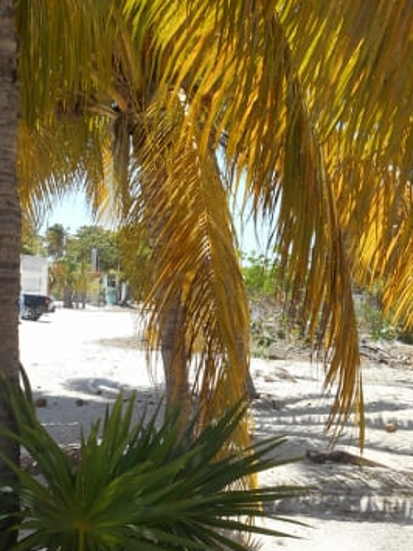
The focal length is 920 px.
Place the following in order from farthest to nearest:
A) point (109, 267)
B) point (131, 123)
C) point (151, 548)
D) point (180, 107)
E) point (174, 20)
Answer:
point (109, 267) > point (131, 123) > point (180, 107) > point (174, 20) > point (151, 548)

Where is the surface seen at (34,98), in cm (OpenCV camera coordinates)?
(-106, -109, 558)

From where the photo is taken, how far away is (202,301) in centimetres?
572

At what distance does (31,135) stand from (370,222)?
10.0 feet

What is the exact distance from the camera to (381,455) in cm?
1178

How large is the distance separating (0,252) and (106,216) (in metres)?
9.00

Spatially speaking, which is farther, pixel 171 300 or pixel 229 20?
pixel 171 300

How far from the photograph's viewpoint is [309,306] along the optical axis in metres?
4.63

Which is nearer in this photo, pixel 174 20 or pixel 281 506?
pixel 174 20

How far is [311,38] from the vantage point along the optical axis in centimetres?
341

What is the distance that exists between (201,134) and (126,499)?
131 inches

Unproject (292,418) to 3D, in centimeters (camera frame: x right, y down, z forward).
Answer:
(131, 219, 1454)

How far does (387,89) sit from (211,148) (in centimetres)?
288

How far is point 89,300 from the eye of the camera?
6206 cm

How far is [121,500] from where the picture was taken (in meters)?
2.93

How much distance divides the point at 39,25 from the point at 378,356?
2274 centimetres

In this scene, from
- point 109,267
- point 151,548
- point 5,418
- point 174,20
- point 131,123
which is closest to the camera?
point 151,548

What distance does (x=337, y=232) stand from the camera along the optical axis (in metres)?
4.61

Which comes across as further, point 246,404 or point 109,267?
point 109,267

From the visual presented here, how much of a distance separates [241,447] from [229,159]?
176 centimetres

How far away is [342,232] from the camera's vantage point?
4742mm

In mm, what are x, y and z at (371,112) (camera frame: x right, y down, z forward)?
(587, -585, 3347)

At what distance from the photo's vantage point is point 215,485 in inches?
124
